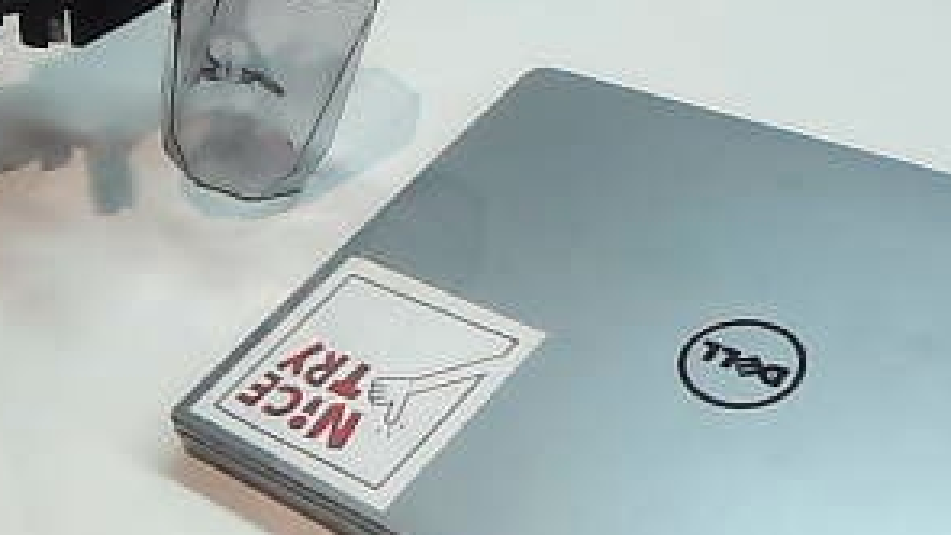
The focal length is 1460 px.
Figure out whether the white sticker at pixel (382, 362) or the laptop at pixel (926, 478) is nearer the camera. laptop
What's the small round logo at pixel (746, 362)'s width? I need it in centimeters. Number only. 3.9
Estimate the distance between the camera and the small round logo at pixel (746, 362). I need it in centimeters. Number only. 47.5
